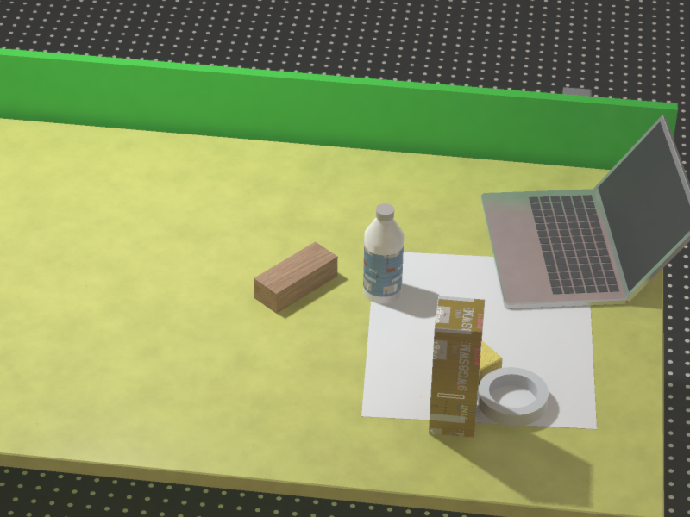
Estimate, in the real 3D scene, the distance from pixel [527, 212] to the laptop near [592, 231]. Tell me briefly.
Around 0.4 feet.
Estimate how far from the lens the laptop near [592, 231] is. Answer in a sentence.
The laptop near [592, 231] sits about 11.0 feet away.
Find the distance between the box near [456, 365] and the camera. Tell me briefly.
Roughly 9.5 feet from the viewpoint.
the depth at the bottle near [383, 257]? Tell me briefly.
About 10.4 feet.
